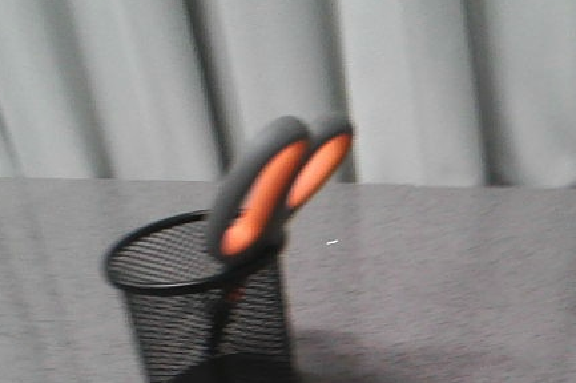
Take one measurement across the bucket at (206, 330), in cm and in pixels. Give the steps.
Physical size ≈ 7.3 cm
Opposite edges: (138, 352), (285, 304)
Size in pixels = √((285 - 138)² + (352 - 304)²) = 155 px
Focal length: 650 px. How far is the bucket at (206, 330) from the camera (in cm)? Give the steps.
Depth = focal length × physical size / size in pixels = 650 × 7.3 / 155 = 30.6 cm
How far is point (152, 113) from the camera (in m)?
0.692
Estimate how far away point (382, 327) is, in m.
0.415
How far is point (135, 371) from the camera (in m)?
0.398
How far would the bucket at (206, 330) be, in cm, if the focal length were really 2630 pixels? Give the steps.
Depth = focal length × physical size / size in pixels = 2630 × 7.3 / 155 = 123.9 cm
